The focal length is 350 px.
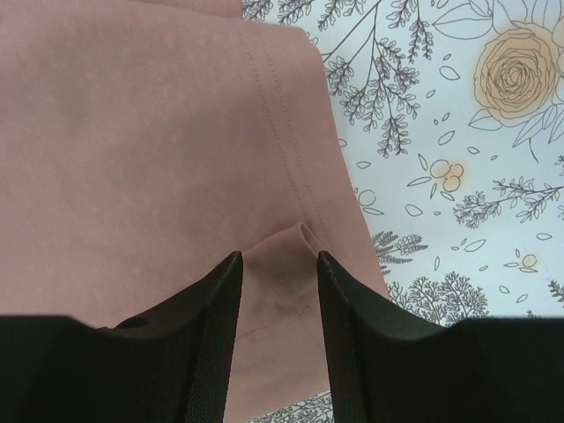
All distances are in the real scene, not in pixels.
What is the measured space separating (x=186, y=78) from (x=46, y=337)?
12.4cm

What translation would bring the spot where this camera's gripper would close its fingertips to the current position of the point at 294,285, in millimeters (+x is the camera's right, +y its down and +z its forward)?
(7, 14, 13)

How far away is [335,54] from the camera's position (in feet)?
0.479

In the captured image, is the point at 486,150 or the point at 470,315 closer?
the point at 486,150

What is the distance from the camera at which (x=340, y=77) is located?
0.149 m

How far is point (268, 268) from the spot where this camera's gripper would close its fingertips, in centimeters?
1.4

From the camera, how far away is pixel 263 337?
0.571 feet

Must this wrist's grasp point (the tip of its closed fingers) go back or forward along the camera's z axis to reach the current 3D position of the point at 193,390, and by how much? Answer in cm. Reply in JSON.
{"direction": "back", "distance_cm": 7.9}

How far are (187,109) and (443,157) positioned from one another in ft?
0.383

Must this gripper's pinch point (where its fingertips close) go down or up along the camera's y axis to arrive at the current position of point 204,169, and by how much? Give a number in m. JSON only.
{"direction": "up", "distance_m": 0.039}

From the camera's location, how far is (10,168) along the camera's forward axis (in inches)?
5.81

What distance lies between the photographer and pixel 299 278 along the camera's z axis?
0.524 feet

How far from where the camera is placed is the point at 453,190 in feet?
0.540

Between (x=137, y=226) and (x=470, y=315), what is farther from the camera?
(x=470, y=315)

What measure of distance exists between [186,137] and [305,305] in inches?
3.69

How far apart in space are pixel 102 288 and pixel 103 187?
1.95 inches

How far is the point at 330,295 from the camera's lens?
0.361ft

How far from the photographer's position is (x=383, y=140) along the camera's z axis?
15.7 cm

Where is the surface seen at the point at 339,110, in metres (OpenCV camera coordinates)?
(0.025, -0.046, 0.152)

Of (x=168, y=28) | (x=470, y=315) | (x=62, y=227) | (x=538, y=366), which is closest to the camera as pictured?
(x=538, y=366)

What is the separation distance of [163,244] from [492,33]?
0.173m

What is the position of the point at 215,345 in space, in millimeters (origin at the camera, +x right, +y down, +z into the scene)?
(-18, 34, 91)

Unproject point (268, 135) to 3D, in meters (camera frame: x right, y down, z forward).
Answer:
(-0.006, -0.033, 0.145)

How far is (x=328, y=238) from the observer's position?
0.530 feet

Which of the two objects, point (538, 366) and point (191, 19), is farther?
point (191, 19)

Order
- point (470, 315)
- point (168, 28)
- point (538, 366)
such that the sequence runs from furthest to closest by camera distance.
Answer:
point (470, 315), point (168, 28), point (538, 366)

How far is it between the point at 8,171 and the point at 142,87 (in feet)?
0.232
